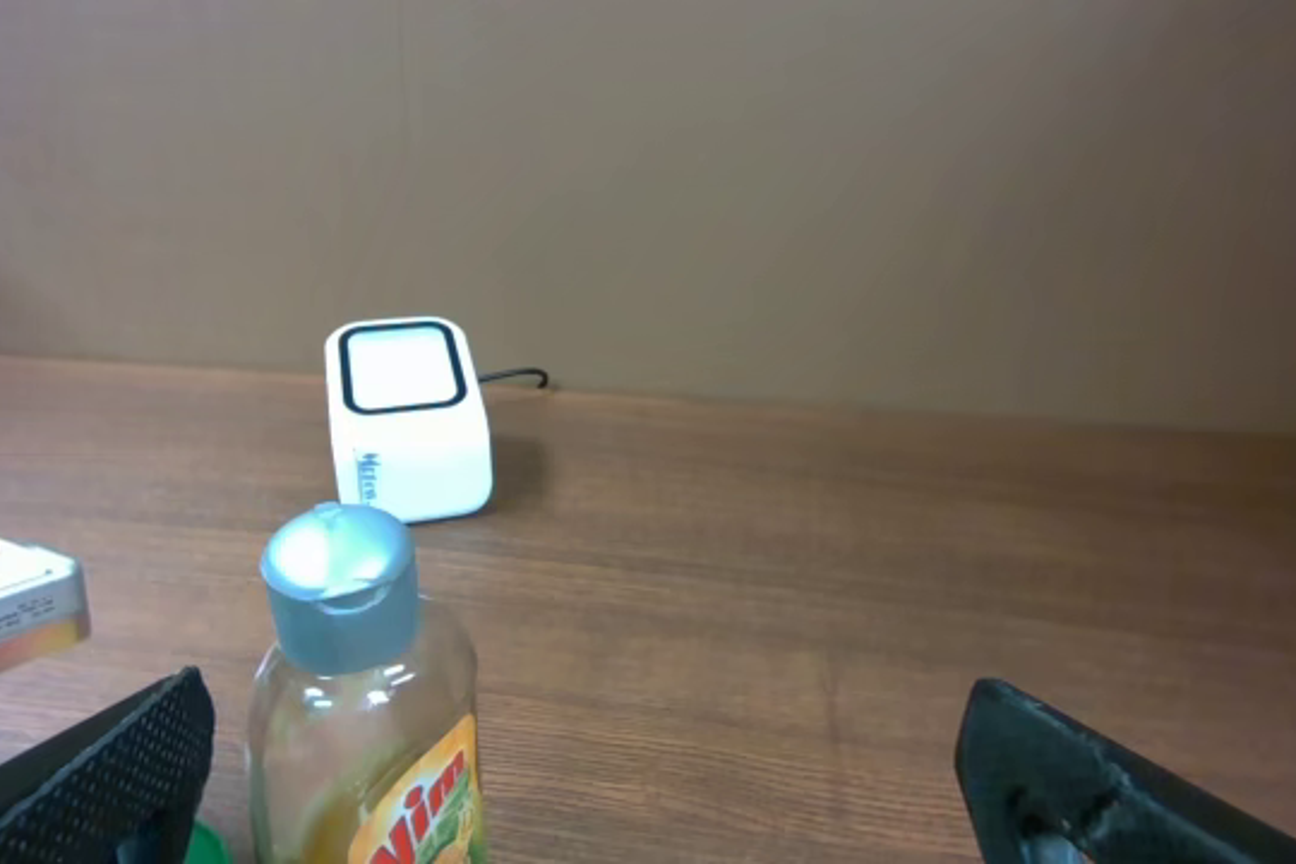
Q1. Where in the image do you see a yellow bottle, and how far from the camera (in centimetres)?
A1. column 366, row 697, 16 centimetres

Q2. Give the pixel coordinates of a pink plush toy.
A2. Not in view.

